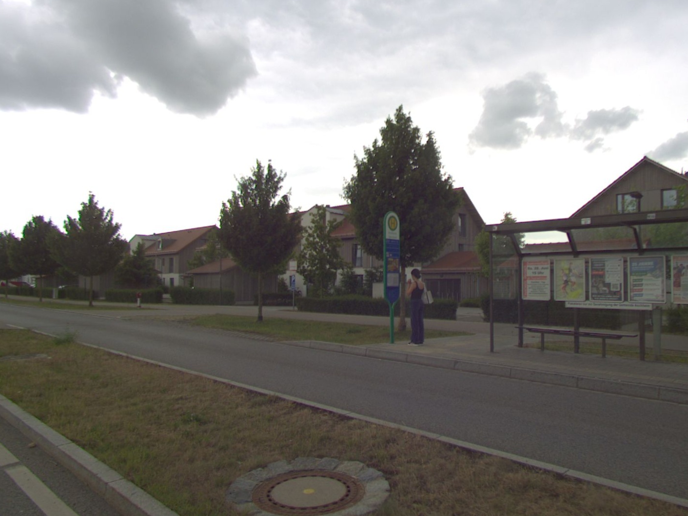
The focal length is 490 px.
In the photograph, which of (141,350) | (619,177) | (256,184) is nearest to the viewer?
(141,350)

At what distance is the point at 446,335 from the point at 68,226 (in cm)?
2795

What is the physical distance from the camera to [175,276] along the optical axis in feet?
234

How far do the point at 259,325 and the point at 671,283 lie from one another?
46.0 ft

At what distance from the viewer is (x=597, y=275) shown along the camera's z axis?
31.3 ft

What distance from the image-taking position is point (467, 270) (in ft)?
123

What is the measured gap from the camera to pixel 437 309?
20.7 metres

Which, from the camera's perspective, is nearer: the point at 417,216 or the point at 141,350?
the point at 141,350

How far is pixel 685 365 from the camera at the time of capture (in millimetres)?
8144

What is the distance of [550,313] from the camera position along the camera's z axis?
17.1 m

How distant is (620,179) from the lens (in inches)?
1306

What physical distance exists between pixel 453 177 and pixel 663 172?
83.9 ft

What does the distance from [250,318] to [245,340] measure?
398 inches

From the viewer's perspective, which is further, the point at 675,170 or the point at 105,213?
the point at 105,213

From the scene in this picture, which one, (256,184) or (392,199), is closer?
(392,199)

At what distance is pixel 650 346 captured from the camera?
1116 cm

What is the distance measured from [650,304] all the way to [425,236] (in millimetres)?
6186

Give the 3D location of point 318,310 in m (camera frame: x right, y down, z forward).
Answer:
(-1.33, 2.77, 26.27)

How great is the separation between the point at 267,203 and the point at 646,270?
1370 cm

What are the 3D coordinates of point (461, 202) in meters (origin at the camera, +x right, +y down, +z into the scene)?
(3.47, -1.59, 14.28)

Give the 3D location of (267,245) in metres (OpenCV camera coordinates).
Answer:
(-2.94, -0.48, 19.00)

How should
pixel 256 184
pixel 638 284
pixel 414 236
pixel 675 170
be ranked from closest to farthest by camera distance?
pixel 638 284
pixel 414 236
pixel 256 184
pixel 675 170

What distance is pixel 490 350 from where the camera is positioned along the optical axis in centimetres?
987
